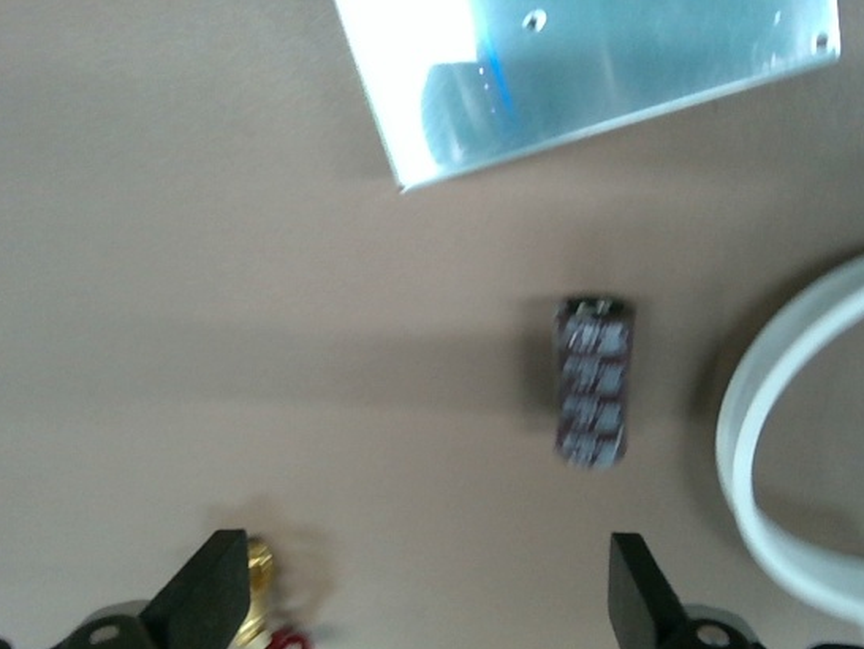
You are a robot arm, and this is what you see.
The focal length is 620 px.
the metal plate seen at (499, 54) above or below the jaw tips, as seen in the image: Above.
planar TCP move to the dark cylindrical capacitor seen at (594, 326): 5.5 cm to the right, then 6.0 cm up.
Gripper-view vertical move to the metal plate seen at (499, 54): Up.
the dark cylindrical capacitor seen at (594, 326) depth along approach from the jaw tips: 5.7 cm.
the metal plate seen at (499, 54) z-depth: 17.4 cm.
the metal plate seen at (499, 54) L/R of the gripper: Right.
